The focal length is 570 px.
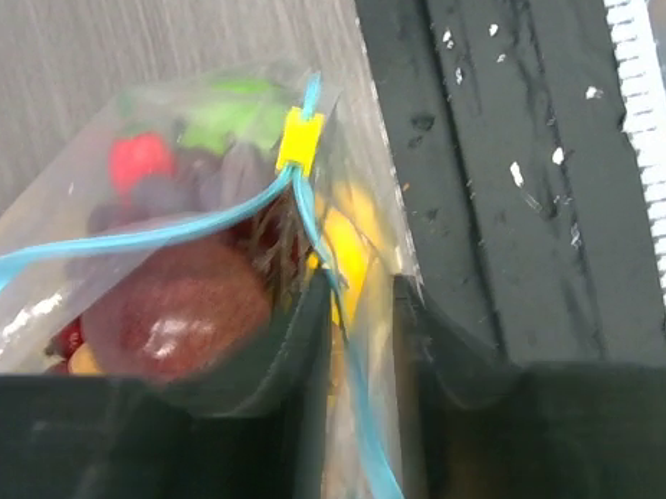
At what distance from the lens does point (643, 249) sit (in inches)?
13.05

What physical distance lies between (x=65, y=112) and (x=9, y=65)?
0.047 meters

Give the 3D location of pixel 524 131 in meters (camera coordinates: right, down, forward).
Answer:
(0.117, -0.072, 0.335)

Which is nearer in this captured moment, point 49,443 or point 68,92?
point 49,443

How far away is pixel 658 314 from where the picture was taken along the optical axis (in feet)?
1.101

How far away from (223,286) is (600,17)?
28.3 centimetres

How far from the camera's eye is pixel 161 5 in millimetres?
352

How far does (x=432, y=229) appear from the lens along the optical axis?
362 millimetres

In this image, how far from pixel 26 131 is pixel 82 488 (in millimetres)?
395

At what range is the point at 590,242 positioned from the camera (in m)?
0.336

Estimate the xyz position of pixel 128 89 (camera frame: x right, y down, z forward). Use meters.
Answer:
(-0.129, -0.101, 0.360)

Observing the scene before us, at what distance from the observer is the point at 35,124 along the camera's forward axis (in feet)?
1.212

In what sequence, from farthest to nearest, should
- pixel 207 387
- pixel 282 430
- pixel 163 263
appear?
pixel 163 263
pixel 207 387
pixel 282 430

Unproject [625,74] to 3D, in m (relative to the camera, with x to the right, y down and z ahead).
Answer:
(0.177, -0.106, 0.323)

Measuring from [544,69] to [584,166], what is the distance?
6.4 centimetres

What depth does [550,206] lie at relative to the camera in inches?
13.32

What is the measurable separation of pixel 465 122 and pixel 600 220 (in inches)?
4.02

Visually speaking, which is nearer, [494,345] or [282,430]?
[282,430]

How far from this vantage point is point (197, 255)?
7.18 inches

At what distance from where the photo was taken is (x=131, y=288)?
0.592 feet

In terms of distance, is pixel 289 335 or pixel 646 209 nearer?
pixel 289 335

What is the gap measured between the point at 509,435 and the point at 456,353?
57 mm

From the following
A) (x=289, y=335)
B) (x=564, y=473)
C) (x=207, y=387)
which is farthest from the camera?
(x=289, y=335)
